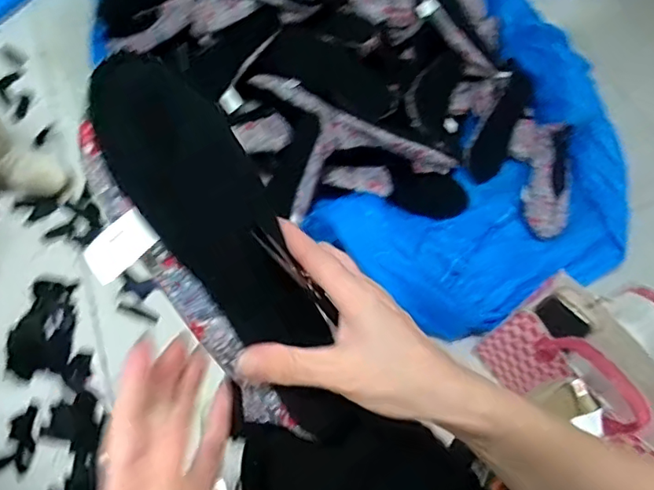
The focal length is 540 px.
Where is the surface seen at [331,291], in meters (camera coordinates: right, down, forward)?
(0.002, 0.027, 0.313)

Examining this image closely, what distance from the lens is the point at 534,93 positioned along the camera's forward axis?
119.2 cm

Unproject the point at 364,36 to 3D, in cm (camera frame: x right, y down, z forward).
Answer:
(6.8, -38.6, 100.2)

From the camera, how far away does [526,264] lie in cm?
102.0

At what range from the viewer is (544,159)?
110.6cm

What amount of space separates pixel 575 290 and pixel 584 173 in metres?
0.40

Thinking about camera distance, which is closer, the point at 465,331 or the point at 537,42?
the point at 465,331

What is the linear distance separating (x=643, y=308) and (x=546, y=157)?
35.9 cm

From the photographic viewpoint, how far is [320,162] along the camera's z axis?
3.072ft

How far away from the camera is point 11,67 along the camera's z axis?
3.837 ft

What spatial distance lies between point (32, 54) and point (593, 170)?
4.079 feet

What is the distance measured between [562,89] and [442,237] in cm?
44.6

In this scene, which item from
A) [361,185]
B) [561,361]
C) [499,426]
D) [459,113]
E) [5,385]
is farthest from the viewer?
[459,113]

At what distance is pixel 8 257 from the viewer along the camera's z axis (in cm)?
91.8

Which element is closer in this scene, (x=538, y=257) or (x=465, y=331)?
(x=465, y=331)

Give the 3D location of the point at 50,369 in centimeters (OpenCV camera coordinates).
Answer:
(-44.6, 20.1, 85.0)

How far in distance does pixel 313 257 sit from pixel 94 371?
2.237ft

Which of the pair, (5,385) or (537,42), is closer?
(5,385)

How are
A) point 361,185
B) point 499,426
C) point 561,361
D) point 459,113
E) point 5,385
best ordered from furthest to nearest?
1. point 459,113
2. point 361,185
3. point 5,385
4. point 561,361
5. point 499,426

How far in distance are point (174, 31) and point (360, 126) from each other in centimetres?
41.9

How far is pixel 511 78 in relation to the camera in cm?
116.2

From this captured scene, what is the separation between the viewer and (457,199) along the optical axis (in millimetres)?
1041

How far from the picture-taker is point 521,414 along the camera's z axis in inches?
12.22
